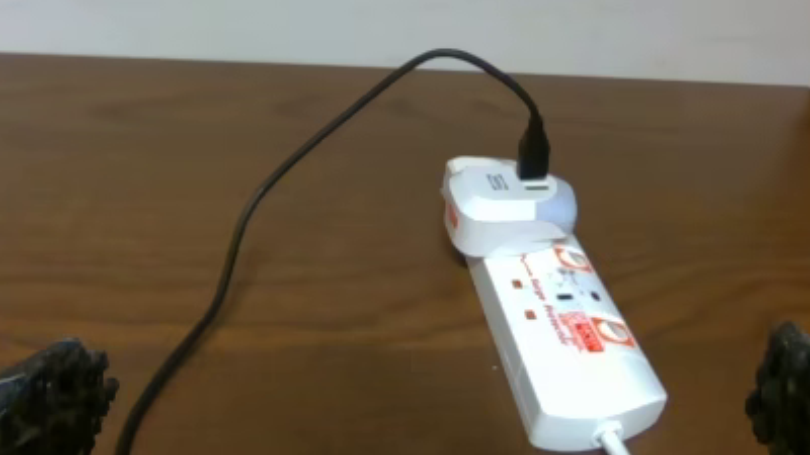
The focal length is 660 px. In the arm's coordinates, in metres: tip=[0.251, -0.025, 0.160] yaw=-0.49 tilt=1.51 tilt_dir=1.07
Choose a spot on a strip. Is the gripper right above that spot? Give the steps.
Strip: pixel (559, 330)
Spot straight below the gripper: below the picture
Gap right in the picture: about 0.079 m
Gap up in the picture: about 0.166 m
Picture right, in the arm's axes = (cos(yaw), sin(yaw)) = (cos(-0.49), sin(-0.49)) = (0.882, -0.471)
Picture up, in the arm's axes = (-sin(yaw), cos(yaw)) = (0.471, 0.882)
Move = gap right * picture right + gap up * picture up = 0.079 * (0.882, -0.471) + 0.166 * (0.471, 0.882) = (0.148, 0.109) m
New position = tip + move = (0.251, -0.025) + (0.148, 0.109) = (0.399, 0.084) m
Distance to move = sqrt(0.148^2 + 0.109^2) = 0.184 m
Lined up (within 0.02 m)? 0.184 >= 0.02, so no
